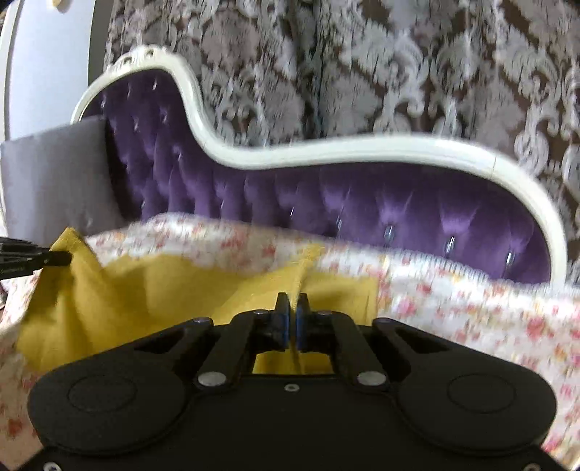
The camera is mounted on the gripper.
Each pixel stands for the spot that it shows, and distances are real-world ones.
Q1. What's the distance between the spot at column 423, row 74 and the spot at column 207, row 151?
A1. Somewhere around 508 mm.

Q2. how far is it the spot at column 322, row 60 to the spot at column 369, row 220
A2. About 302 mm.

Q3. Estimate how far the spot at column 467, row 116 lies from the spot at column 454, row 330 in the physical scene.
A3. Estimated: 331 mm.

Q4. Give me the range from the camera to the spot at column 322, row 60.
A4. Roughly 413 mm.

